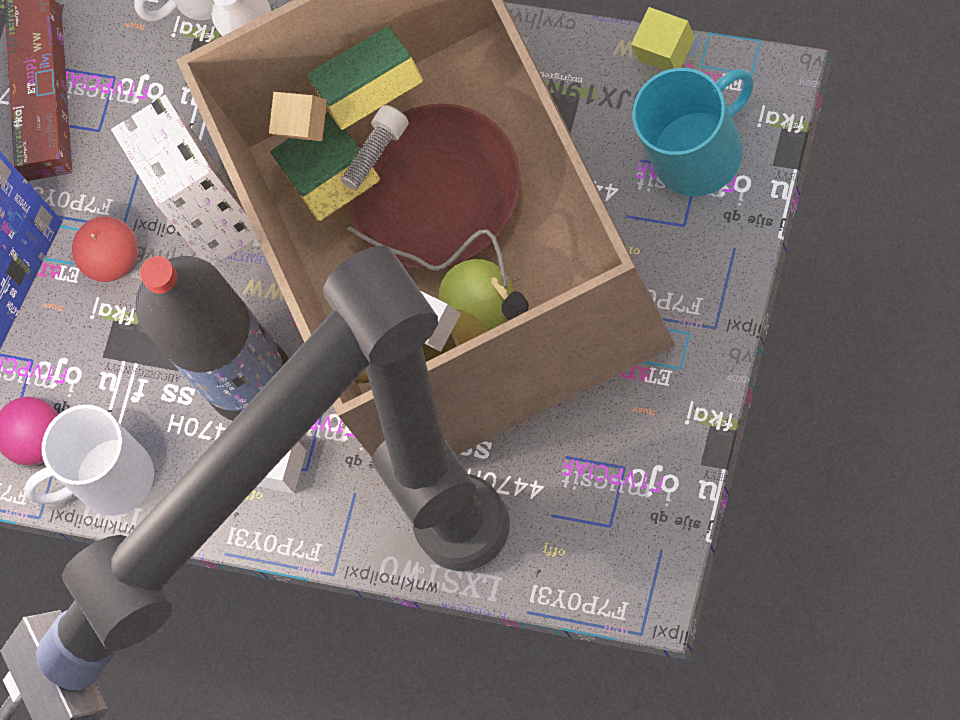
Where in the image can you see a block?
[662, 40]

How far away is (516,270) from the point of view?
3.784 meters

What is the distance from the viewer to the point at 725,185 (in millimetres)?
3768

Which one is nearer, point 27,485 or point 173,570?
point 173,570

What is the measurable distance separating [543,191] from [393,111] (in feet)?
0.590

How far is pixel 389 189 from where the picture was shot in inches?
150.88

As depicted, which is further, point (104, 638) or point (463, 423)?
point (463, 423)

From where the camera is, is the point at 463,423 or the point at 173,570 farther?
the point at 463,423

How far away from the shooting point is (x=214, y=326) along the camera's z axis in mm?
3580

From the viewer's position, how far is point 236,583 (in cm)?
454.5

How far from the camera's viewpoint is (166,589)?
4561 mm

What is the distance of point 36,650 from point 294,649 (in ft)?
3.606

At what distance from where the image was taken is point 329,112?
3.754 meters

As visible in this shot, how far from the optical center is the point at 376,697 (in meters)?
4.463

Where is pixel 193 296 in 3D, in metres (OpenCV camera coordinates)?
(-0.260, -0.058, 3.556)

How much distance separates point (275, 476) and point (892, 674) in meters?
0.928

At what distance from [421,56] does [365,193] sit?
15.6 centimetres

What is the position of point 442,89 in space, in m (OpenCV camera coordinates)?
(-0.037, -0.267, 3.863)
